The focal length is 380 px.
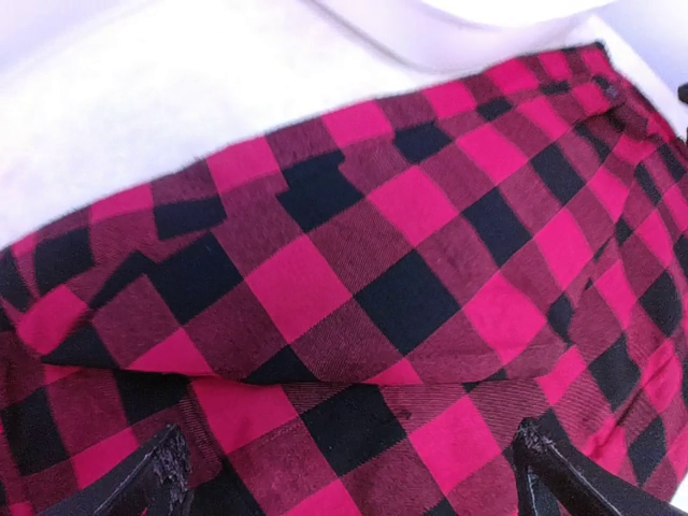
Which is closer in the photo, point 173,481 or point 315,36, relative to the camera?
point 173,481

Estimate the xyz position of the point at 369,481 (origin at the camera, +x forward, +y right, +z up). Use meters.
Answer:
(0.160, 0.011, -0.106)

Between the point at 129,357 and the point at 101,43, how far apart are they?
0.895ft

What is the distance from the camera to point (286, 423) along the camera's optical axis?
0.531ft

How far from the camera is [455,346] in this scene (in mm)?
175

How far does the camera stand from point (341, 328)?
0.176 m

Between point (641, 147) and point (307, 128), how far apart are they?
0.309 m

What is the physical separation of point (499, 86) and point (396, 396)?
0.241 meters

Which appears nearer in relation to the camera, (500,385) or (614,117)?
(500,385)

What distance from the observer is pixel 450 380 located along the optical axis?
0.172 m

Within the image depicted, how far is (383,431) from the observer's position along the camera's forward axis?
17.0 cm

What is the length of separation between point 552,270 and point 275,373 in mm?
170

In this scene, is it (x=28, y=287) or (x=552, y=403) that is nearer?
(x=28, y=287)

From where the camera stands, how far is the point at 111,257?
16.6 centimetres

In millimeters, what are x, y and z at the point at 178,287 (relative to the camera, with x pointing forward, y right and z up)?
(169, -79, -14)

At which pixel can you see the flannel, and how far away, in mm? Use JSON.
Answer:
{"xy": [366, 280], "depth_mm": 185}

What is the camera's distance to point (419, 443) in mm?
170

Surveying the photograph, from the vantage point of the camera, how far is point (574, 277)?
21.2cm
